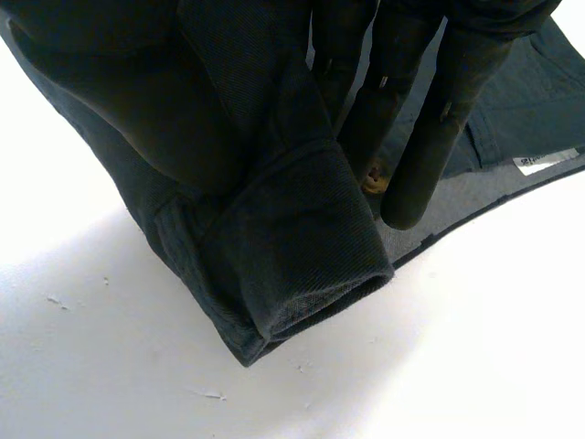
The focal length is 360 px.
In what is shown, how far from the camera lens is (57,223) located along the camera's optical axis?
164mm

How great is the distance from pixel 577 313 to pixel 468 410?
0.091 m

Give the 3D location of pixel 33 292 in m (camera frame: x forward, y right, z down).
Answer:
(0.156, -0.112, 0.033)

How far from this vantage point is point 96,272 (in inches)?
6.38

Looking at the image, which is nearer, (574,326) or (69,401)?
(69,401)

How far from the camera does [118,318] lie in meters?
0.160

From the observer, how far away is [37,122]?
0.172 m

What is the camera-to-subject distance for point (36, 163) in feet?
0.549

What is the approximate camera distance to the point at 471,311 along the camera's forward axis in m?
0.195

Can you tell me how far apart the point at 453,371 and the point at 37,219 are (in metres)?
0.217

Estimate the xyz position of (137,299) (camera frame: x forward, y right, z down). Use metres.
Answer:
(0.163, -0.069, 0.038)

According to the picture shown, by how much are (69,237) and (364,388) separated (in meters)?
0.157

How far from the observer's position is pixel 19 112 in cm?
17.1

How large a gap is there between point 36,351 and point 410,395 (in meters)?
0.174

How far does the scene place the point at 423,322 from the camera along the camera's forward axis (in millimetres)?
188

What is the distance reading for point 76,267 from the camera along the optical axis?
161mm

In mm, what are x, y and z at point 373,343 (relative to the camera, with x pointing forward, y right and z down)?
(179, 42, 63)

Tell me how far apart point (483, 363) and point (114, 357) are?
0.184m

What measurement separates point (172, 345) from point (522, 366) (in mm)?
184
